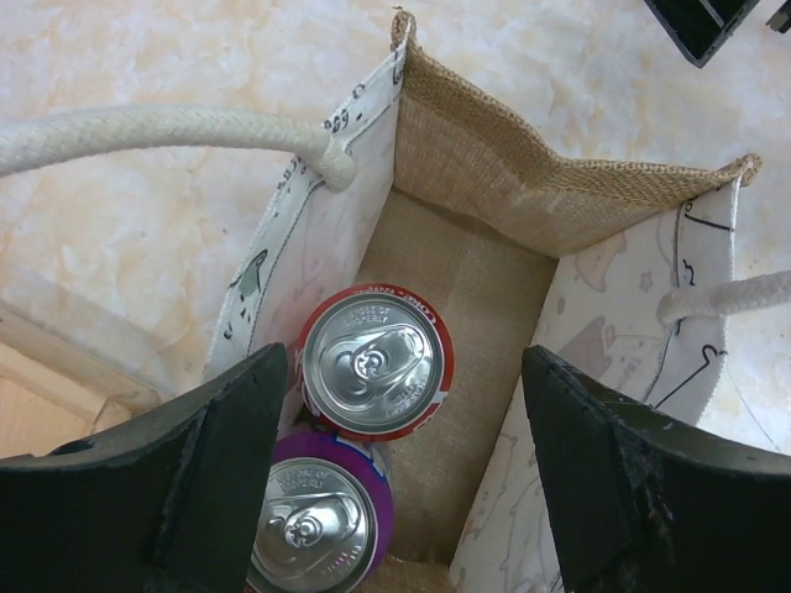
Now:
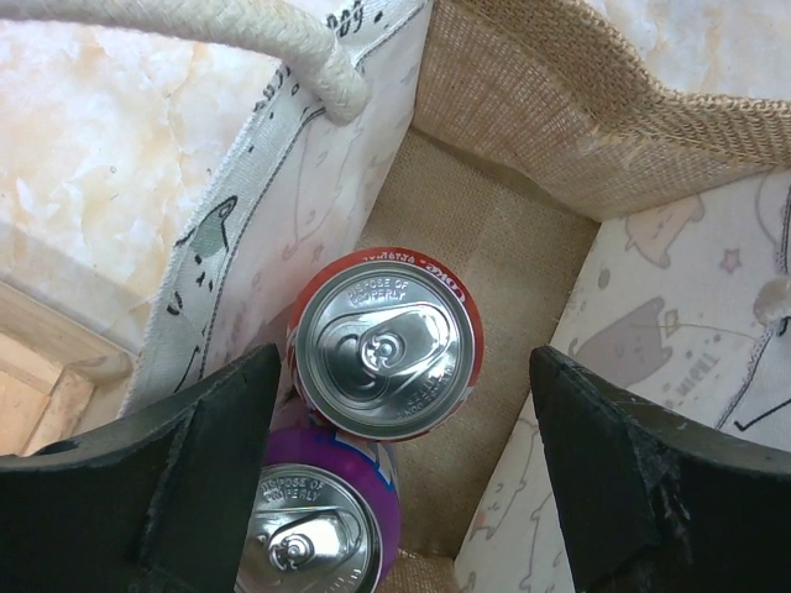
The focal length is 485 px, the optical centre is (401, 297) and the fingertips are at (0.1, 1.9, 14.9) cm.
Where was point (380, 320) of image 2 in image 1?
[369, 339]
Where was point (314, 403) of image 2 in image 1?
[319, 407]
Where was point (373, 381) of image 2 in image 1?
[365, 387]
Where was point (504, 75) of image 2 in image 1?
[457, 148]
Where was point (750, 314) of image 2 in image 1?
[656, 320]
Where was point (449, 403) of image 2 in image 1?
[426, 403]
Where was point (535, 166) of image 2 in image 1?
[492, 215]
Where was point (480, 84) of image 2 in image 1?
[441, 154]
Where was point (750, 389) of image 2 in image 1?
[660, 379]
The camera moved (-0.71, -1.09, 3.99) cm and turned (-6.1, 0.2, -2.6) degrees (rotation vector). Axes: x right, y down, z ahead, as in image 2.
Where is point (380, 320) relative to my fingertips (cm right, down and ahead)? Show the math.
In image 1: (369, 339)
Lens distortion: small
With the camera's turn undone = (369, 339) rotated by (6.1, -0.2, 2.6) degrees = (367, 286)
Parallax in y = 286 - 320 = -34 px
Pixels from centre = 286 - 297 = -11 px
Depth = (focal length * move down - pixels from centre * move ahead) / parallax = (485 * (-1.09) - (-11) * 3.99) / (-34) = (-528.65 - (-43.89)) / (-34) = -484.76 / (-34) = 14.3 cm
Right of the camera = (x - centre x) * depth / focal length = (380 - 401) * 14.3 / 485 = -0.6 cm
Down from the camera = (y - centre y) * depth / focal length = (320 - 297) * 14.3 / 485 = 0.7 cm
From the fingertips = (right, down, depth) - fingertips = (-0.6, 0.7, 14.3) - (0.1, 1.9, 14.9) = (-0.7, -1.2, -0.6) cm
Would the fingertips close on that exact spot? maybe
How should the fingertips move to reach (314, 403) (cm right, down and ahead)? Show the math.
In image 1: (319, 407)
Lens distortion: small
With the camera's turn undone = (319, 407) rotated by (6.1, -0.2, 2.6) degrees = (315, 350)
Parallax in y = 350 - 403 = -53 px
Pixels from centre = 350 - 297 = 53 px
Depth = (focal length * move down - pixels from centre * move ahead) / parallax = (485 * (-1.09) - 53 * 3.99) / (-53) = (-528.65 - 211.47) / (-53) = -740.12 / (-53) = 14.0 cm
Right of the camera = (x - centre x) * depth / focal length = (314 - 401) * 14.0 / 485 = -2.5 cm
Down from the camera = (y - centre y) * depth / focal length = (403 - 297) * 14.0 / 485 = 3.1 cm
From the fingertips = (right, down, depth) - fingertips = (-2.5, 3.1, 14.0) - (0.1, 1.9, 14.9) = (-2.6, 1.2, -0.9) cm
Would the fingertips close on that exact spot? maybe
